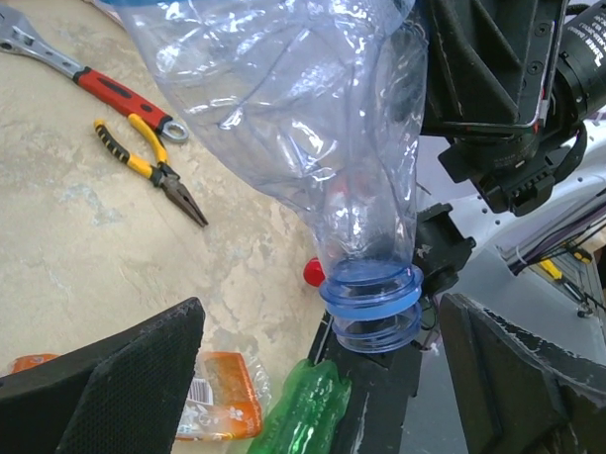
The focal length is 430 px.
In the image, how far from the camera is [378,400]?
0.45 meters

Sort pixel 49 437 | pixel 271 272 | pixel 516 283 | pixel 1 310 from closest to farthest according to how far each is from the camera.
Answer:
pixel 49 437 < pixel 1 310 < pixel 271 272 < pixel 516 283

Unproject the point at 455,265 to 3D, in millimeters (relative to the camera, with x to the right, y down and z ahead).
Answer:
(163, 41, 438)

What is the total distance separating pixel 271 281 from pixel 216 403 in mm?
171

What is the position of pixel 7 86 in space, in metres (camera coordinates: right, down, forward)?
(-0.305, -0.146, 0.477)

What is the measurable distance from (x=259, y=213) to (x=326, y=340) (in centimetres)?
17.9

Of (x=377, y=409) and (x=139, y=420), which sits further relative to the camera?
(x=377, y=409)

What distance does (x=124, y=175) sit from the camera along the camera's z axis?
48.1 cm

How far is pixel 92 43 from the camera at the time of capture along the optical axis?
22.84 inches

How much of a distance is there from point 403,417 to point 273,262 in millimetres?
226

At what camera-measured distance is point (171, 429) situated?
0.12 m

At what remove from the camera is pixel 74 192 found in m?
0.44

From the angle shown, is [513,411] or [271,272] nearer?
[513,411]

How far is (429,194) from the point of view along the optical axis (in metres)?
0.77

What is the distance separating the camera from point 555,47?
16.7cm

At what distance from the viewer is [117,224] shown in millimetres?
442

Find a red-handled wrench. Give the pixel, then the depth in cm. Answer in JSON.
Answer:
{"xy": [74, 71], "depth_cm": 52.2}

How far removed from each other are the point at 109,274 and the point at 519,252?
0.67m
